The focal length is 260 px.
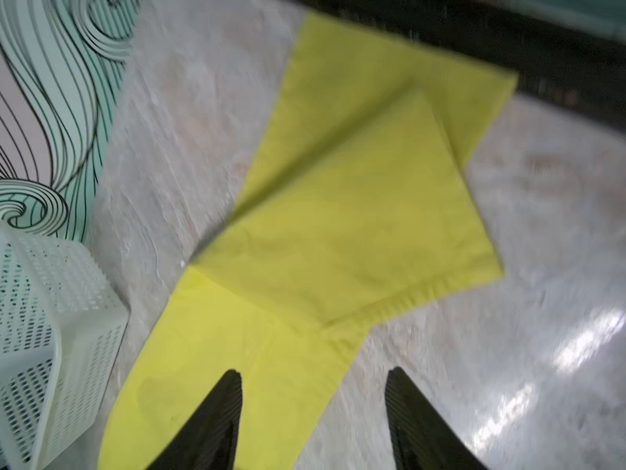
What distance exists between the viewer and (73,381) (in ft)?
1.218

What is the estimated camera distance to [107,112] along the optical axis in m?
0.420

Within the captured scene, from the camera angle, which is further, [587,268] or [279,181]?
[279,181]

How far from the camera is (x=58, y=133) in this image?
0.393 metres

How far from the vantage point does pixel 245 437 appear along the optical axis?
313 mm

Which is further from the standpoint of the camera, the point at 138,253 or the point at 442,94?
the point at 138,253

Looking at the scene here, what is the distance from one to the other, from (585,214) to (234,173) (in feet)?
1.022

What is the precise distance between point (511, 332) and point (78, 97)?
59.8 cm

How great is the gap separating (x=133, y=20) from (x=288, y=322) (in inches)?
18.30

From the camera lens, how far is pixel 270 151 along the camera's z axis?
0.284m

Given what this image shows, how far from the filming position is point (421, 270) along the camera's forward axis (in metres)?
0.223

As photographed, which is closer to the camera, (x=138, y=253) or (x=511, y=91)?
(x=511, y=91)

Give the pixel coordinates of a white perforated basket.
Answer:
(47, 326)

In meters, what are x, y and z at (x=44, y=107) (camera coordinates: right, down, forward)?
(-0.387, -0.171, 0.367)

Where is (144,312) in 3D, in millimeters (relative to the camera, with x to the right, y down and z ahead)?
(-260, 111, 400)

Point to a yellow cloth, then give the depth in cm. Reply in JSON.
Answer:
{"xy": [352, 203], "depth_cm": 24.0}

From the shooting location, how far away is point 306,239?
0.848ft

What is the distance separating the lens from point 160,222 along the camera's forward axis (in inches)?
14.67

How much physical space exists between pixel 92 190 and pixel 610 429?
689 millimetres
